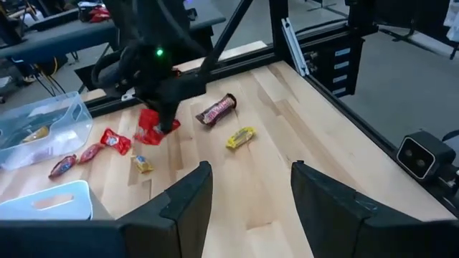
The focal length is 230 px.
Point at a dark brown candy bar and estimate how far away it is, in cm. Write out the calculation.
Location: (222, 107)
Endpoints: (201, 122), (235, 99)
Apparent size = sqrt((235 - 201)^2 + (122 - 99)^2) = 41 px
Physical size: about 8.9 cm
Distance = focal length * physical size / apparent size = 230 * 8.9 / 41 = 49.9 cm
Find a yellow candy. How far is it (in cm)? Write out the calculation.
Location: (244, 135)
Endpoints: (226, 147), (254, 128)
Apparent size = sqrt((254 - 226)^2 + (147 - 128)^2) = 34 px
Physical size: about 6.1 cm
Distance = focal length * physical size / apparent size = 230 * 6.1 / 34 = 41.3 cm
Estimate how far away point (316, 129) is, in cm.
40.9
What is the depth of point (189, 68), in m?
0.709
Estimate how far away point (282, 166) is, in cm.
36.2
